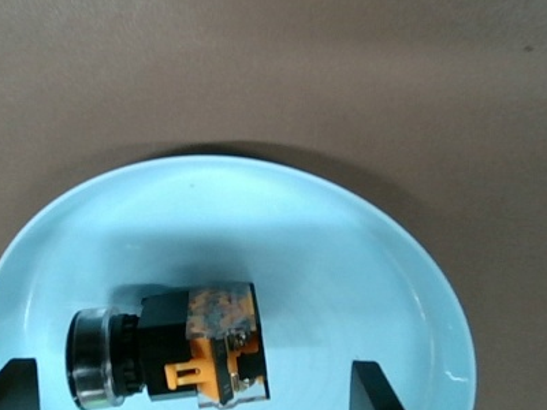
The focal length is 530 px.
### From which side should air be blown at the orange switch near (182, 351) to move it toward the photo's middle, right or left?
Left.

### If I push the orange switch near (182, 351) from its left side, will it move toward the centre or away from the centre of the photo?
Toward the centre.

